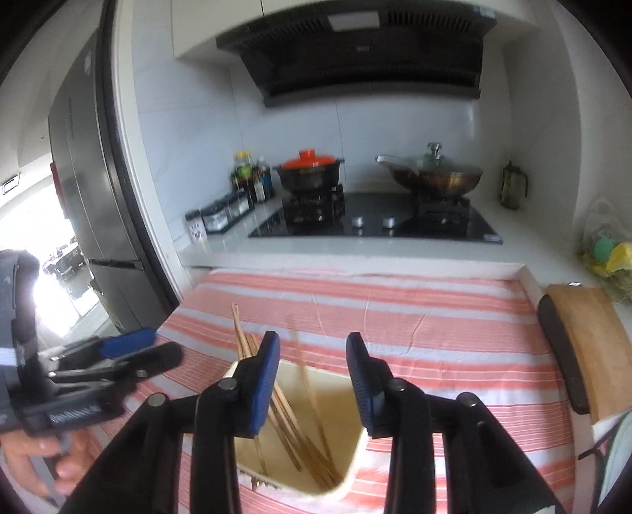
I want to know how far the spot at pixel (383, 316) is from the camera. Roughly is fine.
~45 centimeters

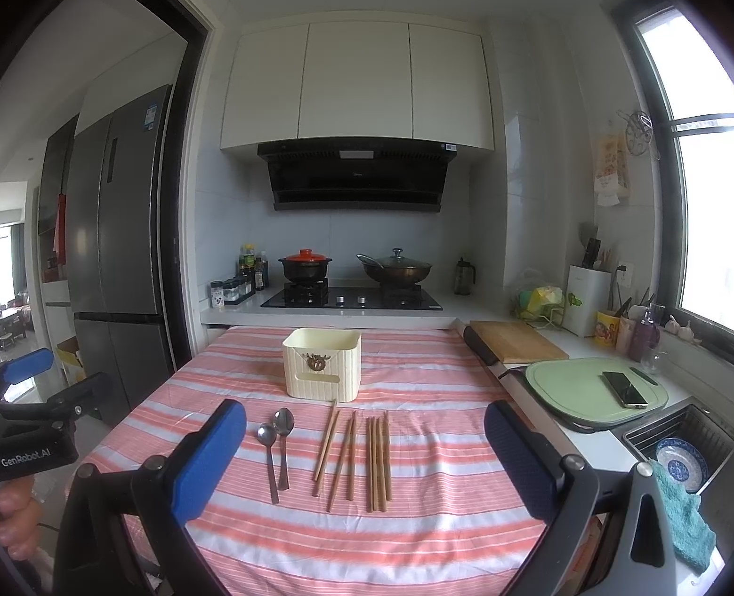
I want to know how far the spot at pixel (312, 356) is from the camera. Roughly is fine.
~57 centimeters

